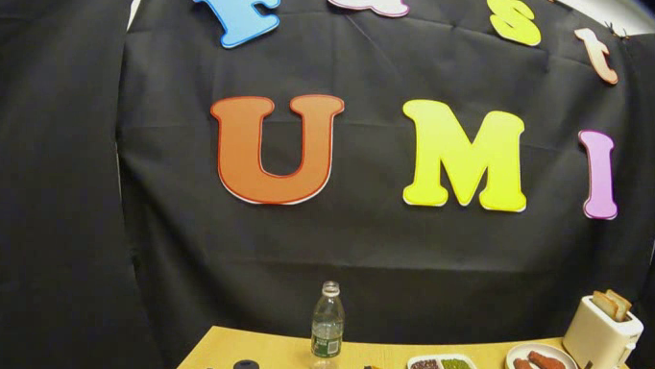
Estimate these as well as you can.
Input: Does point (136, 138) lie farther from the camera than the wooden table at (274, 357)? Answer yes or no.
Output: Yes
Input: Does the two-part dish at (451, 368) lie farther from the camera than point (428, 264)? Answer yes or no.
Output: No
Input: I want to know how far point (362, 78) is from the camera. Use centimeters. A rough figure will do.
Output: 69 cm
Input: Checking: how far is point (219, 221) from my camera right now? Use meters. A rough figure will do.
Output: 0.66 m
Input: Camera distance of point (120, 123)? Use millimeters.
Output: 630 mm
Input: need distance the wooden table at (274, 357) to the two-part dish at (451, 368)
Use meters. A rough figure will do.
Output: 0.37 m
